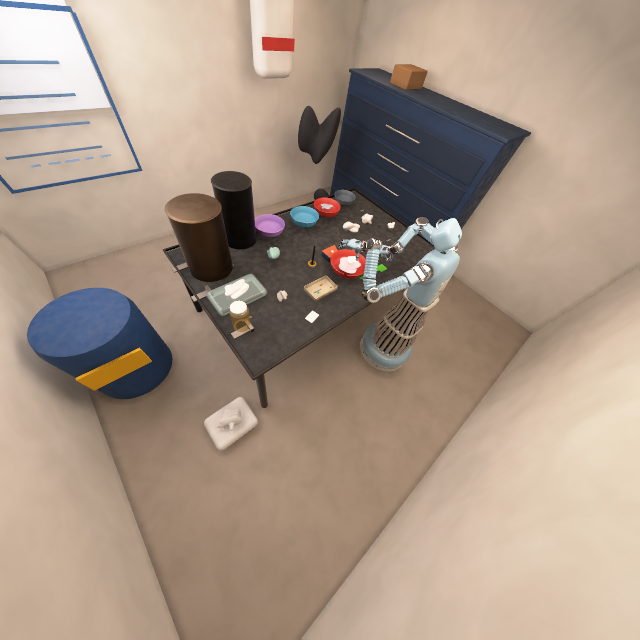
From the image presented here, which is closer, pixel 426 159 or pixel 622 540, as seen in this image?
pixel 622 540

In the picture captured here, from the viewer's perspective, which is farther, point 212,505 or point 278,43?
point 278,43

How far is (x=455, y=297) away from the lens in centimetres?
314.7

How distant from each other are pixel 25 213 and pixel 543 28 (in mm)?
4502

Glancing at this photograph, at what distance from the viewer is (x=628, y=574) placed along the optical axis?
1.872 feet

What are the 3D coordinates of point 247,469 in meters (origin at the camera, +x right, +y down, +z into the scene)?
(-0.532, 1.097, 1.805)

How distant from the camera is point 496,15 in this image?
204.4cm

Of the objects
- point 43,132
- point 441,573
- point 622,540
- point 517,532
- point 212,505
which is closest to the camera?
point 622,540

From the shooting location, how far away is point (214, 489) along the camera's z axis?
1713 mm

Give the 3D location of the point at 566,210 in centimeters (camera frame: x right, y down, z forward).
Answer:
(226.9, -100.8, 226.5)

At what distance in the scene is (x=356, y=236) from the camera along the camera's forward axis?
7.533 ft

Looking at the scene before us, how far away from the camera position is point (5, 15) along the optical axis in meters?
1.477

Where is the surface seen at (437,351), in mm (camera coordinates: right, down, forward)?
(1257, 337, 2633)

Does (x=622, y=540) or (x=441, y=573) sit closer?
(x=622, y=540)

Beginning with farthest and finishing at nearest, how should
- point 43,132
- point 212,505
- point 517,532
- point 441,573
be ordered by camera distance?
point 43,132
point 212,505
point 441,573
point 517,532

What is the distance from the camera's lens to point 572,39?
5.987 feet

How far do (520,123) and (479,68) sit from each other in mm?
639

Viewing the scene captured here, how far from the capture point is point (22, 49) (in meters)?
1.585

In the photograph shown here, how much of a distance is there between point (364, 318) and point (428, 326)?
2.462 ft

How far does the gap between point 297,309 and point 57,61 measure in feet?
7.778

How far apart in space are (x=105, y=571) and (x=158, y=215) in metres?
3.054

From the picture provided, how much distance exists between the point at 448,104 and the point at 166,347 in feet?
11.260

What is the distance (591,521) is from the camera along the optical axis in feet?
2.380
